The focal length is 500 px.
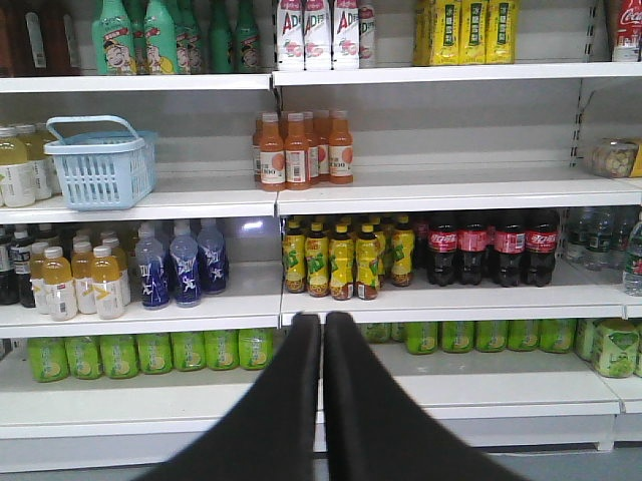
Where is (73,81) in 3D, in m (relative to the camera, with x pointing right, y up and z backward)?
(-0.522, 0.309, -1.070)

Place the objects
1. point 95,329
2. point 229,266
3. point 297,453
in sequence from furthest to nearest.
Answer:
point 229,266 → point 95,329 → point 297,453

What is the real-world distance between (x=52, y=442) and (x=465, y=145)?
1.391 metres

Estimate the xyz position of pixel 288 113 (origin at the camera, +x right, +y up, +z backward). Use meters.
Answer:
(-0.081, 0.301, -1.331)

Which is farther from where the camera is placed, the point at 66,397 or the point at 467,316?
the point at 66,397

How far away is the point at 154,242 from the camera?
1274mm

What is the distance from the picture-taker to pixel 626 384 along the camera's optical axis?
1.370 metres

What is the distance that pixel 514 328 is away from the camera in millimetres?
1486

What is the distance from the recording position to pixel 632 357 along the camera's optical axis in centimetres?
137.6

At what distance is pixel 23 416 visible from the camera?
128.7 cm

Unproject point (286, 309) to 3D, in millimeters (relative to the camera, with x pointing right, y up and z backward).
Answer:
(-83, -217, -1289)

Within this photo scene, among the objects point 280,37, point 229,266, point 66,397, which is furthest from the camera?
point 229,266

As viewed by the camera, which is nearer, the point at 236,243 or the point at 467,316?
the point at 467,316

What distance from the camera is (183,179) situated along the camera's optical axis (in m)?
1.452

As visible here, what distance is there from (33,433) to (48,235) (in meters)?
0.499

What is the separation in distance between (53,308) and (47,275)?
0.282ft

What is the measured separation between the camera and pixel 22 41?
120.5 cm

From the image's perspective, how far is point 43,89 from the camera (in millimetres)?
1076

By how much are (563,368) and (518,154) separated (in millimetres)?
637

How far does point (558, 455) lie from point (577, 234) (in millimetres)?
635

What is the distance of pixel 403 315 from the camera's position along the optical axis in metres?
1.260

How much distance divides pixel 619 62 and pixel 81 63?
136.2 cm

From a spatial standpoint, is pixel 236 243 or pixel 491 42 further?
pixel 236 243
